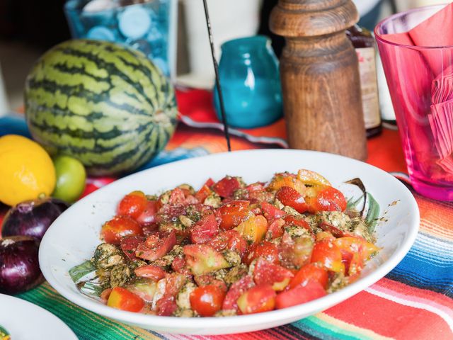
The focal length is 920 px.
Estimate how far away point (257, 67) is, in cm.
123.5
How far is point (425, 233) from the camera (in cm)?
98.6
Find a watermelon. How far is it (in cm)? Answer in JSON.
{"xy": [100, 105], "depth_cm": 115.8}
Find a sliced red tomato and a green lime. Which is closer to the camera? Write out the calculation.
Sliced red tomato: pixel (300, 295), depth ≈ 82.6 cm
Green lime: pixel (69, 178), depth ≈ 114.3 cm
Depths: 82.6 < 114.3
Answer: sliced red tomato
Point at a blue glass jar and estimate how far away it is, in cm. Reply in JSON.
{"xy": [249, 83], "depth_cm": 123.4}
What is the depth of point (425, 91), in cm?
98.4
